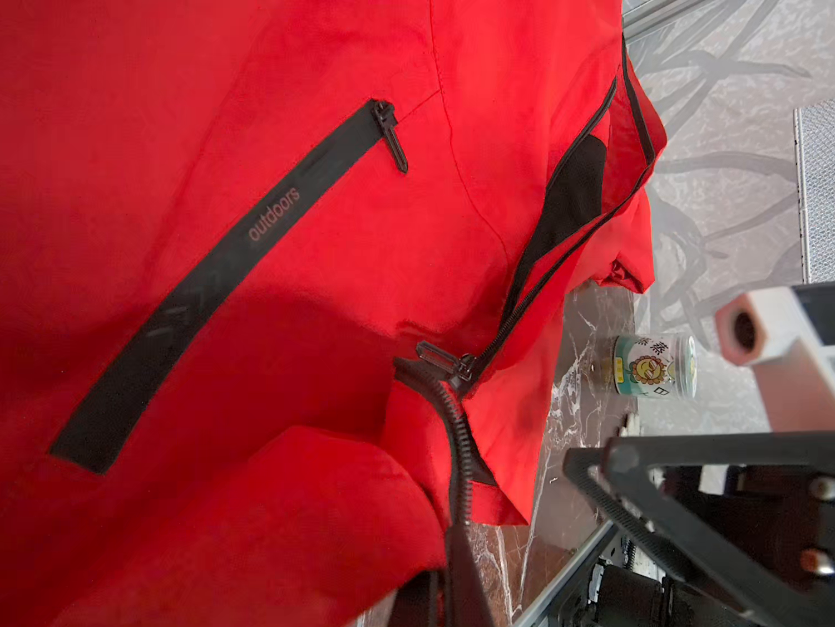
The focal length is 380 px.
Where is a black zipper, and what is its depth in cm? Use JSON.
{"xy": [89, 441], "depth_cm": 10.2}
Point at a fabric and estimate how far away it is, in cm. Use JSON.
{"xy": [108, 123], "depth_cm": 10.3}
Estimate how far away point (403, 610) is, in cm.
6.7
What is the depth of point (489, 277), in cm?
24.7
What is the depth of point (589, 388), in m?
0.445
